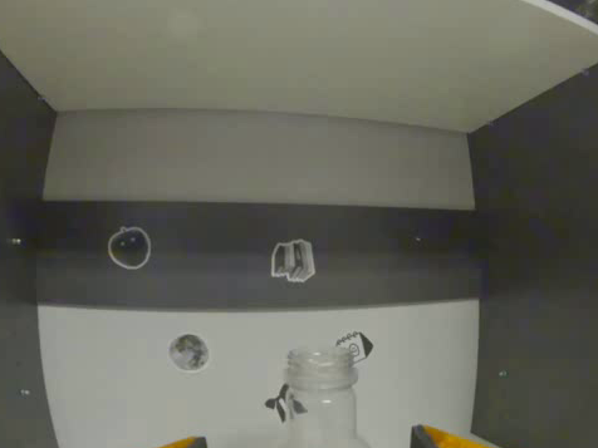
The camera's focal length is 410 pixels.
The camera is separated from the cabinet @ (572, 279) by 31.4 cm.
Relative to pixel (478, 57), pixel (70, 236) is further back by 6.6 cm.
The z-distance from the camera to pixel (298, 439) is 19.4 cm.
